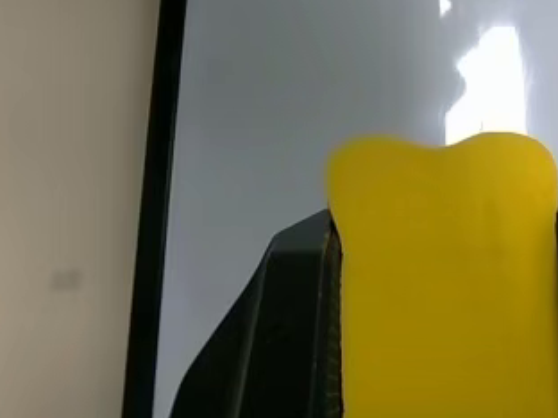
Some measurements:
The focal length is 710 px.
Which of pixel <163, 311> and the yellow eraser @ <453, 349> is at the front, depth-wise?
The yellow eraser @ <453, 349>.
How far from the camera would you say pixel <544, 300> is in centimeters? Roughly is fine. Don't use digits.
Eight centimetres.
Please report the distance between the lens and pixel <194, 247>. Answer in centimeters. Roughly is fine. Don't use digits.
Twelve centimetres.
Give me the depth of pixel <258, 331>. Answer in centimeters. Roughly is fine. Don't use digits.
Seven centimetres.
Looking at this photo, is pixel <219, 340> or pixel <151, 331> farther from where the picture was taken?
Pixel <151, 331>.
So how far away from us is pixel <99, 158> in this picture in centimeters? Roughly is fine. Don't use digits.
Thirteen centimetres.
Quick check: how far is the yellow eraser @ <453, 349> from pixel <194, 247> in centimeters? Roughly is fine. Don't use digits.
Six centimetres.
Between pixel <163, 311> and pixel <258, 331>, what's the distance in centimeters? Roughly is fine. Don't use digits.
Five centimetres.
